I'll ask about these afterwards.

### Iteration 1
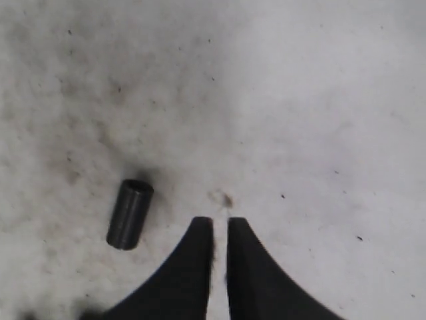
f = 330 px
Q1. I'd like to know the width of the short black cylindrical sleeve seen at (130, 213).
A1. 1.8 cm

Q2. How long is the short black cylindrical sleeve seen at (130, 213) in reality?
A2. 3.8 cm


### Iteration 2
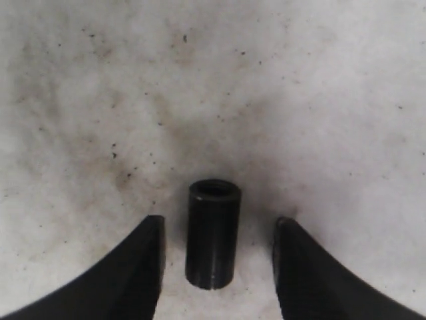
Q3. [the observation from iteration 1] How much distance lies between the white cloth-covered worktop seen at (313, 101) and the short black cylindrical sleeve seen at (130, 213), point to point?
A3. 11.4 cm

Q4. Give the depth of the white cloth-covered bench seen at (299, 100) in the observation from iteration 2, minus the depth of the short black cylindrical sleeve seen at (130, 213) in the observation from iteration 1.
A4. -6.5 cm

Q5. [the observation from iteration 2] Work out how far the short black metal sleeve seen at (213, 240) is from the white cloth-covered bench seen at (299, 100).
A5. 5.6 cm

